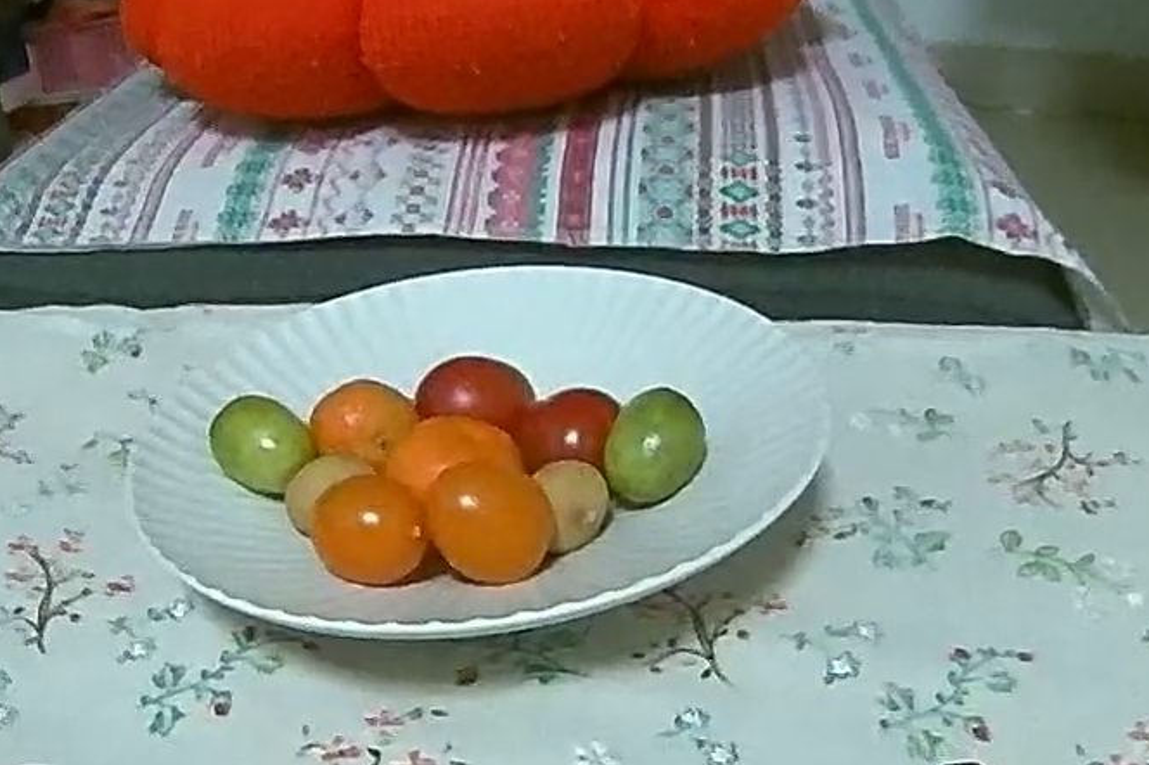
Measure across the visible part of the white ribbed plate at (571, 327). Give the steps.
Actual span: about 21.0 cm
Opposite edges: (134, 513), (825, 393)
Apparent span = sqrt((825 - 134)^2 + (513 - 393)^2) = 701 px
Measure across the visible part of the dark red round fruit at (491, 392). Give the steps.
Actual span: about 3.6 cm
Opposite edges: (421, 382), (532, 399)
Apparent span = sqrt((532 - 421)^2 + (399 - 382)^2) = 112 px
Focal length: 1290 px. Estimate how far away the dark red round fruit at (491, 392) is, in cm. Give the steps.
Distance from the camera = focal length * actual span / apparent span = 1290 * 3.6 / 112 = 41.5 cm
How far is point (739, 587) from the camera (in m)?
0.38
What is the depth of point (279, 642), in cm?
36.5
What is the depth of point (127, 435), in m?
0.48
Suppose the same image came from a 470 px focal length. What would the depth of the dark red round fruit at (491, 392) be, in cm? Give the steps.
Distance from the camera = focal length * actual span / apparent span = 470 * 3.6 / 112 = 15.1 cm
